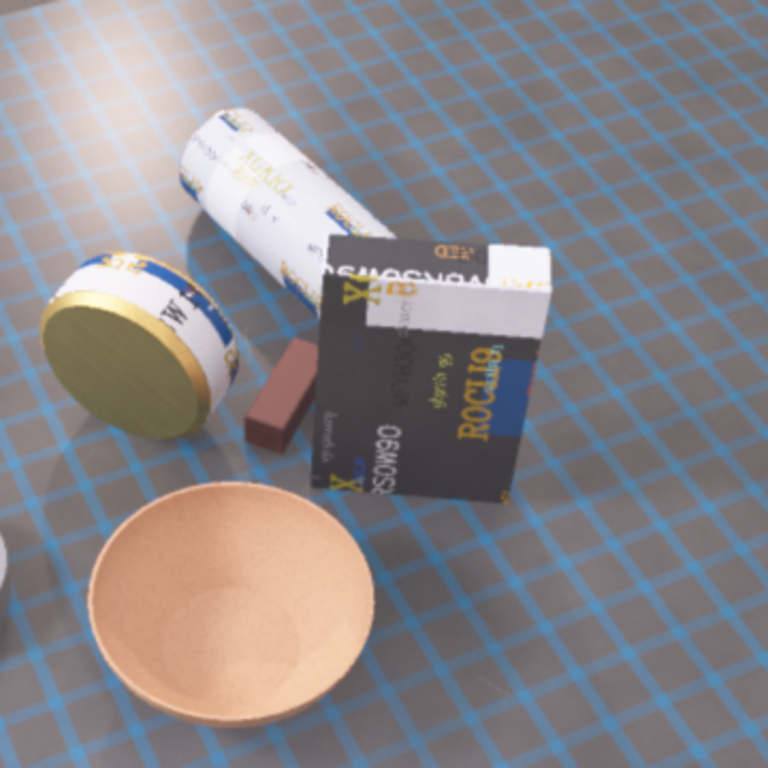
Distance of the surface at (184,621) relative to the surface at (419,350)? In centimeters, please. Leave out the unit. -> 15
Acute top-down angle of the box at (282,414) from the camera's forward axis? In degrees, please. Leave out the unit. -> 17
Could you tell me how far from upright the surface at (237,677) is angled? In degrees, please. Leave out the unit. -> 90
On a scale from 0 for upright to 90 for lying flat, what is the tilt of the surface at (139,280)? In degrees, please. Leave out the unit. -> 87
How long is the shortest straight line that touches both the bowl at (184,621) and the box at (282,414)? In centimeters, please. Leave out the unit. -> 5
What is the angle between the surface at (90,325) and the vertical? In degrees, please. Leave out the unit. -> 0
